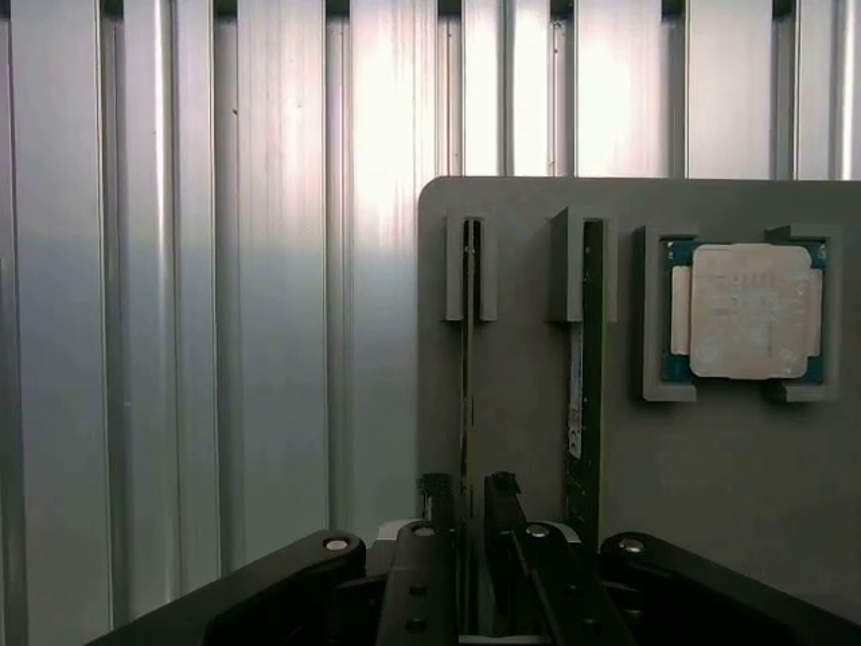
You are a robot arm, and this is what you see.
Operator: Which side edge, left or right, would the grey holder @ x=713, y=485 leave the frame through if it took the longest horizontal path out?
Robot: left
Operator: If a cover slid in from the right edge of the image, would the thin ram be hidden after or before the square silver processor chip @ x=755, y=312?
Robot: after
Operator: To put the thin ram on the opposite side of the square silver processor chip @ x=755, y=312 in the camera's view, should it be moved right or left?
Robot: right
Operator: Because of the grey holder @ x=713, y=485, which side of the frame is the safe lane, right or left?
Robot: left
